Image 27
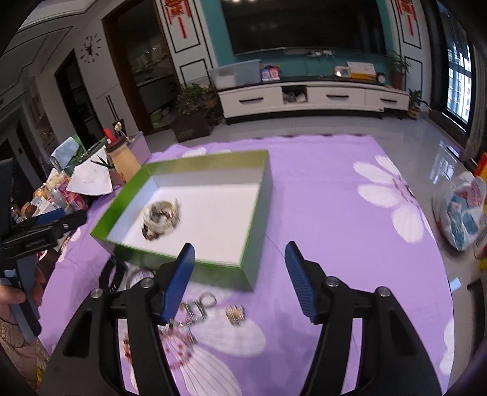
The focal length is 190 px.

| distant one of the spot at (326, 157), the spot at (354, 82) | spot at (354, 82) |
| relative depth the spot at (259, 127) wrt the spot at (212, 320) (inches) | 58.0 |
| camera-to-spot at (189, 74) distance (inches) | 68.0 |
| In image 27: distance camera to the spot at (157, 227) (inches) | 11.4 |
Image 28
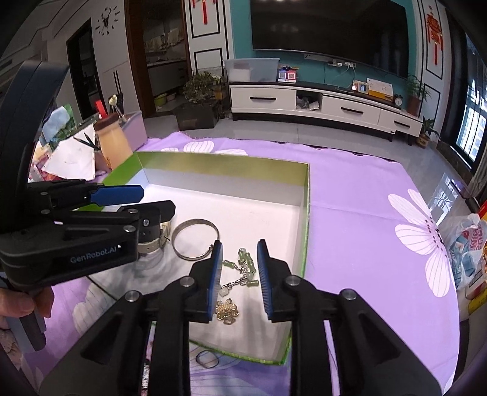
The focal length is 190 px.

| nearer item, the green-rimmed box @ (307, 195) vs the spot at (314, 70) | green-rimmed box @ (307, 195) |
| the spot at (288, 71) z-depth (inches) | 54.2 |
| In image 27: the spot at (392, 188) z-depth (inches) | 10.4 |
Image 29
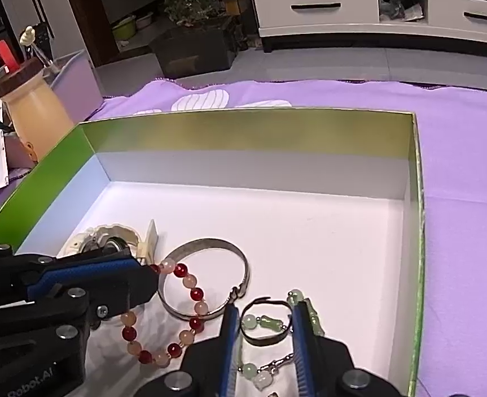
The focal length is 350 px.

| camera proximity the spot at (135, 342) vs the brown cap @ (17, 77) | spot at (135, 342) |
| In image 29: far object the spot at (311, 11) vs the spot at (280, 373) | spot at (311, 11) |
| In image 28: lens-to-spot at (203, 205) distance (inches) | 10.8 |
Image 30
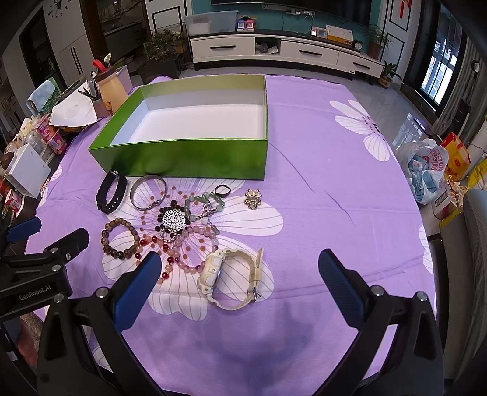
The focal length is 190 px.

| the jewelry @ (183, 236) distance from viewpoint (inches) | 8.6 |
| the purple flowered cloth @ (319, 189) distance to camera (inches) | 9.9 |
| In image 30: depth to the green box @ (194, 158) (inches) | 9.0 |
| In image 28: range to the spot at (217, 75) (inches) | 66.2 |
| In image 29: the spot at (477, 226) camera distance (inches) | 8.0 |
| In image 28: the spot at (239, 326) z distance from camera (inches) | 5.8 |
